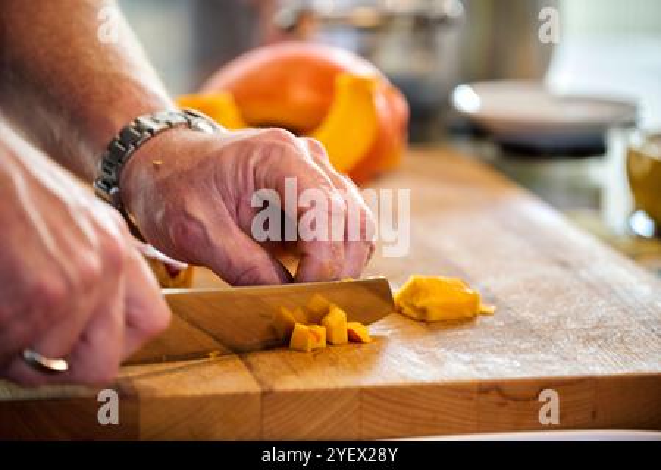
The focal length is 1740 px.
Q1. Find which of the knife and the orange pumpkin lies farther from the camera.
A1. The orange pumpkin.

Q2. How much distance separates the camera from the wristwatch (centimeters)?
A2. ~109.6 cm.

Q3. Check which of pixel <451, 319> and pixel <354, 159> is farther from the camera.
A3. Pixel <354, 159>.

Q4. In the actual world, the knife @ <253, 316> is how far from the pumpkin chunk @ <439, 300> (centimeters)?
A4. ~13.3 cm.

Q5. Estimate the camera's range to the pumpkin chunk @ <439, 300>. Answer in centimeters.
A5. ~106.9 cm.

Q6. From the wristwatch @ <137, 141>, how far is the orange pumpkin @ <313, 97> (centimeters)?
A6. ~42.1 cm.

